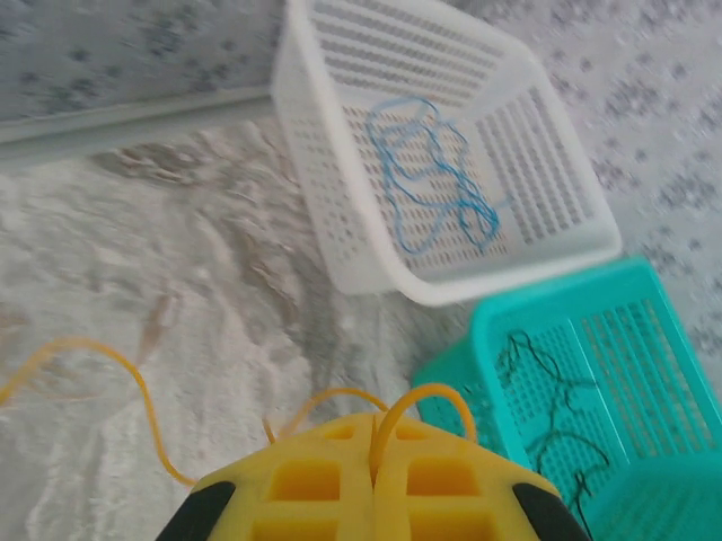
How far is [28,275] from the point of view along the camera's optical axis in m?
0.23

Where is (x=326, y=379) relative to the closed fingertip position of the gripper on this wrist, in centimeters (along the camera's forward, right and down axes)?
(22.0, -3.0, 4.1)

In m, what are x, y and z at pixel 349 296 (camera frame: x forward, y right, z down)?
(0.351, -0.014, 0.020)

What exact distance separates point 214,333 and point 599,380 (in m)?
0.45

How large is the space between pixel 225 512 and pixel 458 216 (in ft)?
1.44

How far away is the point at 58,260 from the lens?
9.43 inches

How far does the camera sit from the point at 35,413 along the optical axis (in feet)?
0.69

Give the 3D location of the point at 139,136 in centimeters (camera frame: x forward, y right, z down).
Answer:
(29.4, -15.2, -9.0)

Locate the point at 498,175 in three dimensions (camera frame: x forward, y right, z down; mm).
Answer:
(532, 158, -116)

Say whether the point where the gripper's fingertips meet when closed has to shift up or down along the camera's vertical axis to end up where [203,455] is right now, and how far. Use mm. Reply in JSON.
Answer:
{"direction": "down", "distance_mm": 69}

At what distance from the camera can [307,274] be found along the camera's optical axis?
335mm

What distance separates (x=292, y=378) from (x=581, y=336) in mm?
384

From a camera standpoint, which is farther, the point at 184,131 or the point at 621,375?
the point at 621,375

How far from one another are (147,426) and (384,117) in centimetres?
35.3

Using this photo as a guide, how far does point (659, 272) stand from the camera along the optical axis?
0.52 m

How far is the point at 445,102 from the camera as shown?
1.689 ft

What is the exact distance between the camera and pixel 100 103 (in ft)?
1.04

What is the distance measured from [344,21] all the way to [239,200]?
173 millimetres

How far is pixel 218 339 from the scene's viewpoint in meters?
0.28

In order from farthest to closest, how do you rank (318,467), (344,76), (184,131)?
(344,76) > (184,131) > (318,467)

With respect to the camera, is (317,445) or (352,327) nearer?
(317,445)

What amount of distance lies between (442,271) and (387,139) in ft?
0.47

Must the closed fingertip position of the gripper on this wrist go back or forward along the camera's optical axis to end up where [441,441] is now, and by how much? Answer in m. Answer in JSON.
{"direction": "back", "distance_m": 0.017}

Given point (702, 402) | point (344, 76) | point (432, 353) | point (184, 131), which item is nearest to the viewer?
point (184, 131)

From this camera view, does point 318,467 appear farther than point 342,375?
No

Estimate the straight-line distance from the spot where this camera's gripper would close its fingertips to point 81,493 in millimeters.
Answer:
196

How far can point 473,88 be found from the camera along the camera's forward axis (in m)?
0.52
